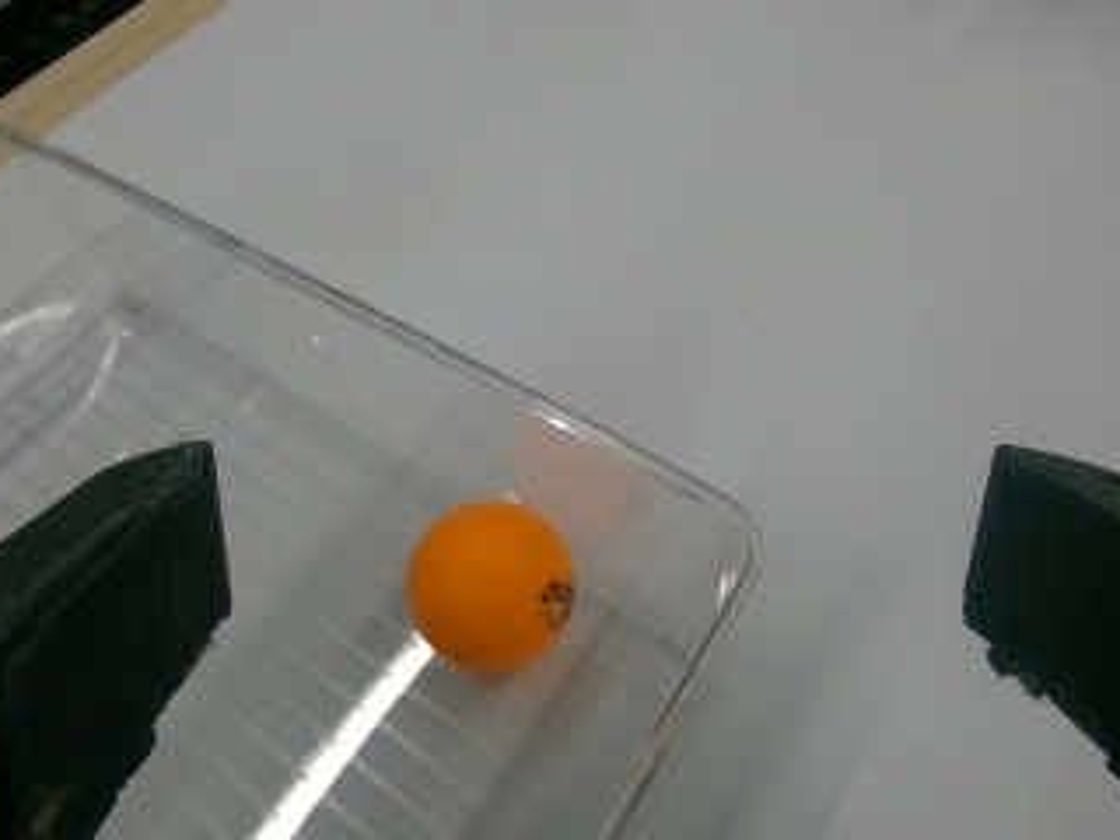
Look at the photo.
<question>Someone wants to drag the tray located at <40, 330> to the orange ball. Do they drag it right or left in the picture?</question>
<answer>right</answer>
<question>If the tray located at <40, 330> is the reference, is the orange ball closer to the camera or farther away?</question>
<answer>closer</answer>
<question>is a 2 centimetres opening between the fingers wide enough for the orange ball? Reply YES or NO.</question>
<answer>NO</answer>
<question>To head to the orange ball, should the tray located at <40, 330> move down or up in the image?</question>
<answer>down</answer>
